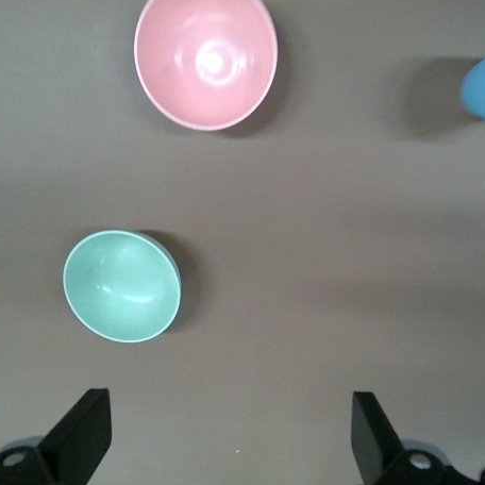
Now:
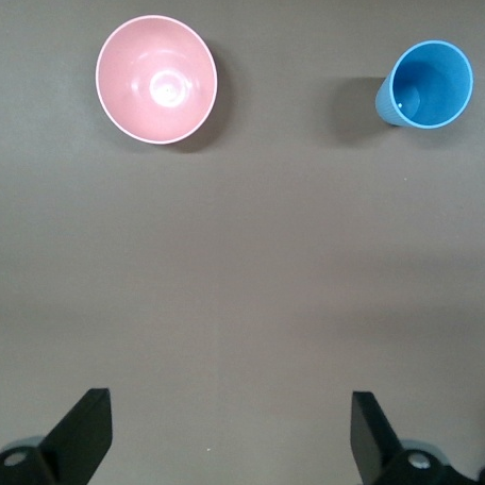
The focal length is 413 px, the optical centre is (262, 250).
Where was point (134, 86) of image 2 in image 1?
[177, 58]
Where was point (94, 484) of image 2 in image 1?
[119, 473]
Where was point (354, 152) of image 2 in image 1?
[429, 147]
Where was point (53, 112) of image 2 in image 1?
[85, 83]
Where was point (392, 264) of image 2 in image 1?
[458, 277]
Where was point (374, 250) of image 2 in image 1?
[439, 260]
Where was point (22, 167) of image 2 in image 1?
[50, 145]
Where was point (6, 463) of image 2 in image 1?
on the gripper
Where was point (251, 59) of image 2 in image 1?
[317, 29]
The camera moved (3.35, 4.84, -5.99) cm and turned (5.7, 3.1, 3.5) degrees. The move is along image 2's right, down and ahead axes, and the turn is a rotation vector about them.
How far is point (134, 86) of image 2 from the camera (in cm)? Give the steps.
Same point in image 1: (177, 58)
Lens distortion: small
With the camera's turn undone = (177, 58) rotated by (-5.7, -3.1, -3.5) degrees = (147, 110)
Parallax in y = 110 − 86 = 24 px
Pixels from centre = 110 − 250 = -140 px
Depth = (focal length × move down − pixels from centre × move ahead) / parallax = (413 × 4.84 − (-140) × (-5.99)) / 24 = (1998.92 − 838.6) / 24 = 1160.32 / 24 = 48.3 cm
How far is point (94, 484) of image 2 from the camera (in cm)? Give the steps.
Same point in image 1: (119, 473)
Lens distortion: small
With the camera's turn undone = (119, 473) rotated by (-5.7, -3.1, -3.5) degrees = (100, 545)
Parallax in y = 545 − 484 = 61 px
Pixels from centre = 545 − 250 = 295 px
Depth = (focal length × move down − pixels from centre × move ahead) / parallax = (413 × 4.84 − 295 × (-5.99)) / 61 = (1998.92 − (-1767.05)) / 61 = 3765.97 / 61 = 61.7 cm
